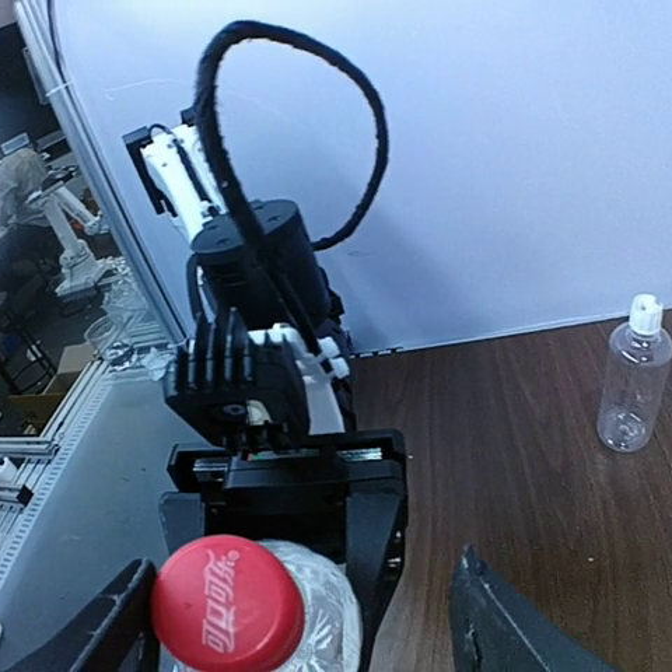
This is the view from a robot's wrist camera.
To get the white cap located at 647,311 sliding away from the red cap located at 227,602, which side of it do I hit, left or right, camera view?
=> Left
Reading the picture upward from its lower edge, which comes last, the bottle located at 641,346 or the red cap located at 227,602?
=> The bottle
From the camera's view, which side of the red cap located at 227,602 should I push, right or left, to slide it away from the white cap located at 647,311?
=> Right
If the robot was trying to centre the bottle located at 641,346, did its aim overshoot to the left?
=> Yes
